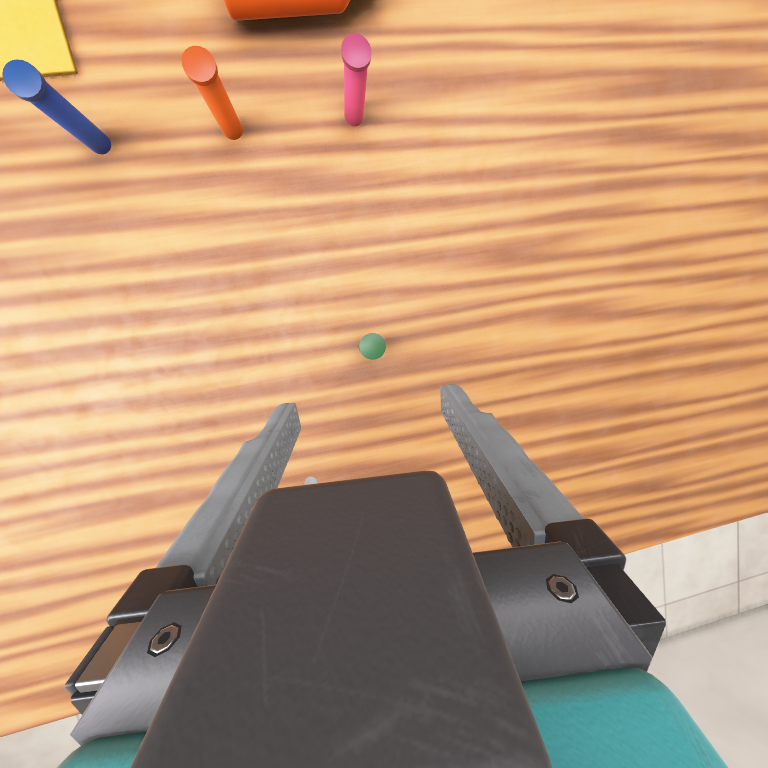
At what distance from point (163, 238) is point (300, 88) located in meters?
0.266

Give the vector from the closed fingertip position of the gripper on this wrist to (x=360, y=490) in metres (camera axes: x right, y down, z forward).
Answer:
(0.004, 0.003, -0.122)

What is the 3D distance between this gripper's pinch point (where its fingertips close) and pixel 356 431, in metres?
0.294

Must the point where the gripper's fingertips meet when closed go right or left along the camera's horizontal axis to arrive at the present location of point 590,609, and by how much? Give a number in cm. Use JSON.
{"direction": "right", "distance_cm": 4.1}

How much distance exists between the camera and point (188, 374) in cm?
41.2

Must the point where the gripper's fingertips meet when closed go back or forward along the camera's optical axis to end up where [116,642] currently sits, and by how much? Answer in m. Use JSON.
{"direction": "back", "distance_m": 0.111}

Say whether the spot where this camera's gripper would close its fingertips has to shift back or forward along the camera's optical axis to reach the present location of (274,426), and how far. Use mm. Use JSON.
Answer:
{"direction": "back", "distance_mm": 30}

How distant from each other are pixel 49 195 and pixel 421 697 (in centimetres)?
59.9

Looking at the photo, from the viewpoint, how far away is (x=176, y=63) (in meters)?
0.366

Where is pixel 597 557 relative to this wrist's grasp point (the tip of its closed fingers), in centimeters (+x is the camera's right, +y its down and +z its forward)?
(5.4, 2.4, -10.4)

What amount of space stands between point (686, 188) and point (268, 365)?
716 mm

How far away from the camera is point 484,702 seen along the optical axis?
23 millimetres

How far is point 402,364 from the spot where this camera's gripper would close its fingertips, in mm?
288

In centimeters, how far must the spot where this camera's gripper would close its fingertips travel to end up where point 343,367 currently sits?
27.9

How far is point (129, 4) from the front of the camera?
35.3 cm

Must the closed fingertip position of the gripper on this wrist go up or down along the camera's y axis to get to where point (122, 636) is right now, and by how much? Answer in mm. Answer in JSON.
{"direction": "down", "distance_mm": 37}

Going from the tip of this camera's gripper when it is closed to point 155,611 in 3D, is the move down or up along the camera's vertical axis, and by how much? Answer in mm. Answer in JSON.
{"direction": "down", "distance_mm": 28}

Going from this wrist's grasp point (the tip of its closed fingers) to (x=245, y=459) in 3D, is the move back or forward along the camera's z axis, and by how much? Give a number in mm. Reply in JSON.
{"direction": "back", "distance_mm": 54}

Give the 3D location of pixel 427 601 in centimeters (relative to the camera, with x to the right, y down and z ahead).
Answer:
(0.4, 2.2, 3.0)

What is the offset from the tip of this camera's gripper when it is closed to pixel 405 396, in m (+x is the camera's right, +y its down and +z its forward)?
(0.041, 0.006, 0.289)
